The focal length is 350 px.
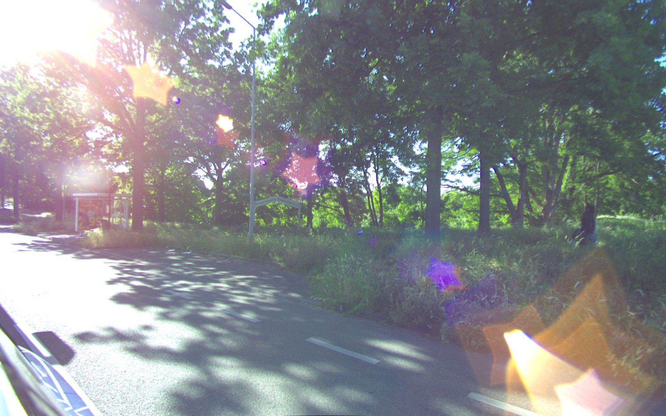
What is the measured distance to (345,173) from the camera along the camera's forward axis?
1696 centimetres

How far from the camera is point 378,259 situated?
6.93m

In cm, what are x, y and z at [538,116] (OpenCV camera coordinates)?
(462, -192, 758)

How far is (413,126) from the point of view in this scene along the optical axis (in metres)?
6.37

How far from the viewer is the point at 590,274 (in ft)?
16.2

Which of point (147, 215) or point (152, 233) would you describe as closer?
point (152, 233)

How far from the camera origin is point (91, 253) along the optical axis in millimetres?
13214

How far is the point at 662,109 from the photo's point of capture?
15.8ft

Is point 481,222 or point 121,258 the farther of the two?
point 481,222

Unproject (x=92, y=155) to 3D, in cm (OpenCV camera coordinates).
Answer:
(-1691, -360, 2487)

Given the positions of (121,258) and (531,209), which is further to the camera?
(531,209)

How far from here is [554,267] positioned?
5.66 meters

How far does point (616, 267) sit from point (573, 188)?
34.5 metres

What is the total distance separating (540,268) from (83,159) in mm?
30088

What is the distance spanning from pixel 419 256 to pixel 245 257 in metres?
5.87

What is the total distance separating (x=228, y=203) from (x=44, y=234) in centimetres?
1225

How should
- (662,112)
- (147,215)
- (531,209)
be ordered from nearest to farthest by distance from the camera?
1. (662,112)
2. (531,209)
3. (147,215)

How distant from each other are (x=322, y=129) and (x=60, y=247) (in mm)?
15330

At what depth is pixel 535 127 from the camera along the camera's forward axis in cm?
652

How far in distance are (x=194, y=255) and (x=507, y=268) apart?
10113 millimetres

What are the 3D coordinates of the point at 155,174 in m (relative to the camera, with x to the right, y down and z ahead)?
(-16.20, -2.93, 32.52)

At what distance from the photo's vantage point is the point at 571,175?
3047 centimetres

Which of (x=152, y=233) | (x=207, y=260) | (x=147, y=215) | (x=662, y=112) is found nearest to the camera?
(x=662, y=112)
